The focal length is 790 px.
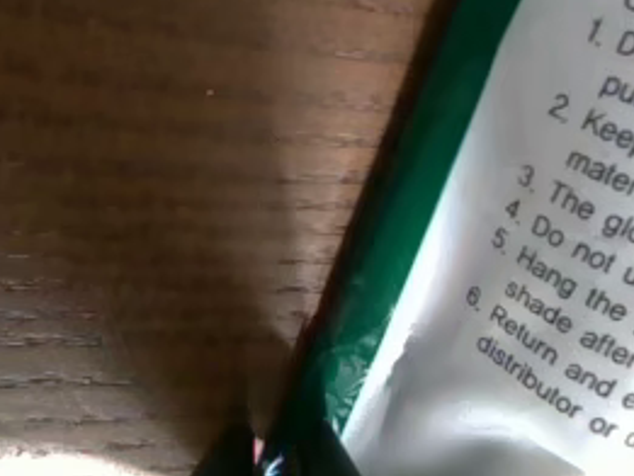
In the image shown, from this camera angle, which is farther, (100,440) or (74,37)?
(100,440)

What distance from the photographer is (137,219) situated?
0.07m

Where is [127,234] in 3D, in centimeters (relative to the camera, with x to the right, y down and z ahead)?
(-1.8, 0.0, 7.5)

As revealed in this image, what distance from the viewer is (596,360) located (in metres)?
0.10

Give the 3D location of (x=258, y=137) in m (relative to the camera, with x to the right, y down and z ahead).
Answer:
(-0.006, -0.010, 0.075)

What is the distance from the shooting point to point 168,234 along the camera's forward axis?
0.253 feet

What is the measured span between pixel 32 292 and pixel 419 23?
4.5 cm

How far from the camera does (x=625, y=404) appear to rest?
0.331ft

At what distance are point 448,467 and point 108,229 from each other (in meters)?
0.06

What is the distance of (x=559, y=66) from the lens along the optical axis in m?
0.09

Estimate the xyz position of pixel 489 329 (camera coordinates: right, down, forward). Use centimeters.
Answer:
(2.1, 1.1, 10.0)

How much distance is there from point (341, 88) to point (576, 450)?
0.195ft

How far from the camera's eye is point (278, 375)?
0.09 m

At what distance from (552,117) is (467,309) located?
0.084 ft

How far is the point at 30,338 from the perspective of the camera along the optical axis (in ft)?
0.25

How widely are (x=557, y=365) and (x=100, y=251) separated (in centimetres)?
5.7

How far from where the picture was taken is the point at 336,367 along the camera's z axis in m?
0.10

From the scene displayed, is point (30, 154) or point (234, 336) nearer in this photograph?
point (30, 154)

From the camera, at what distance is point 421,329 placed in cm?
9.9

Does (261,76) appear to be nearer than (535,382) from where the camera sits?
Yes
